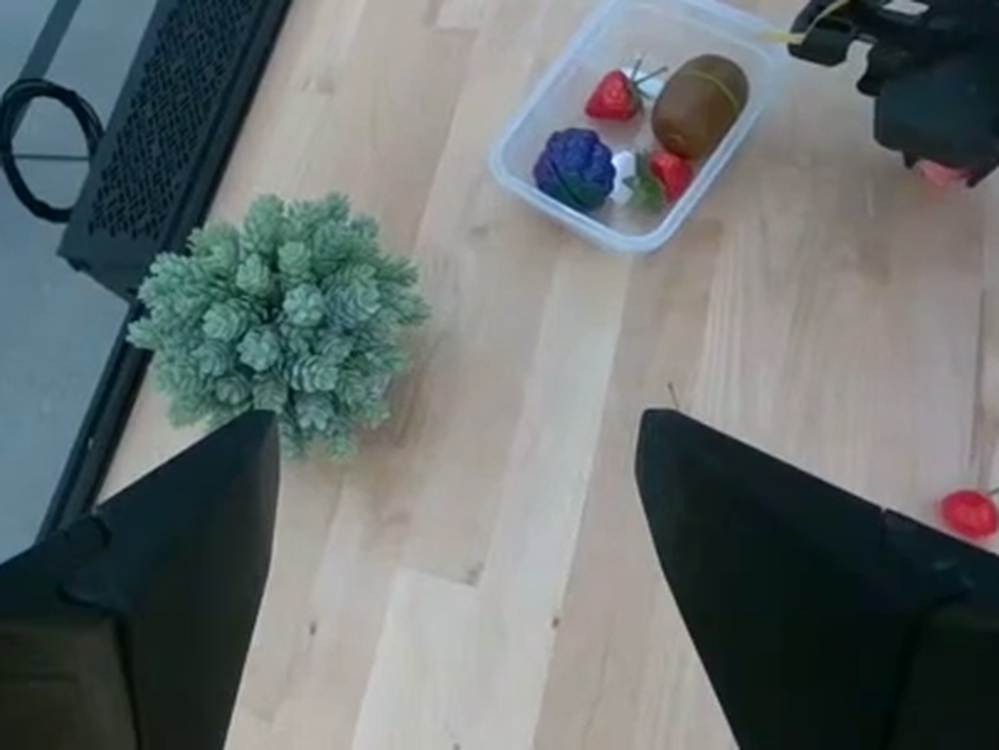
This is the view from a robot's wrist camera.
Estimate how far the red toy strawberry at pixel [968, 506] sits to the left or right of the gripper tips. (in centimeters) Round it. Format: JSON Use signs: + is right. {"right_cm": 28}
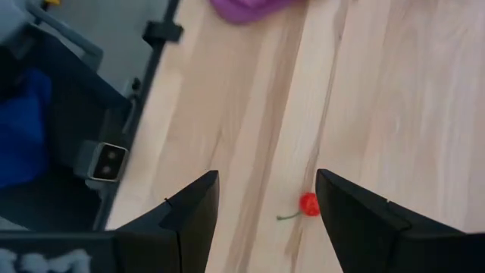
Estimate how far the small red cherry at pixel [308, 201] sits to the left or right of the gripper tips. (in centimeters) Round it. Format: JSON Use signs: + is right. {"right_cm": 5}
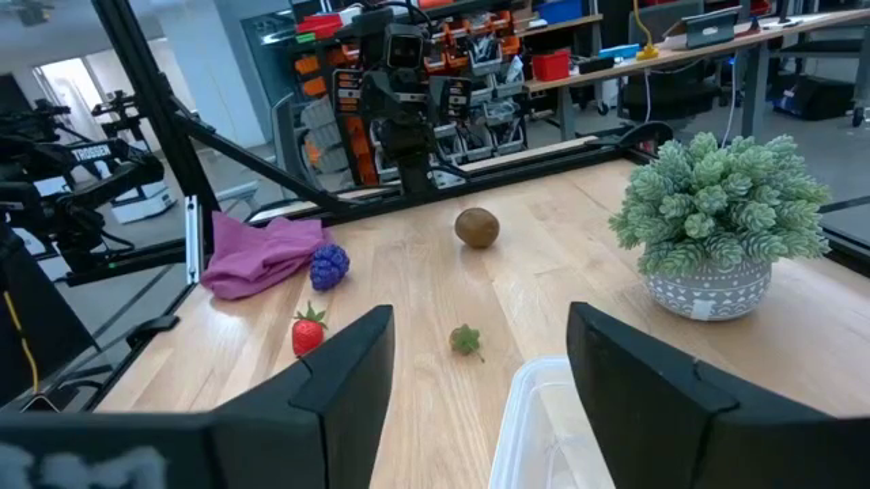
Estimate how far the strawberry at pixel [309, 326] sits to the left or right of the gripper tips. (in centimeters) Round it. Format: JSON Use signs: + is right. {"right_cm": -14}
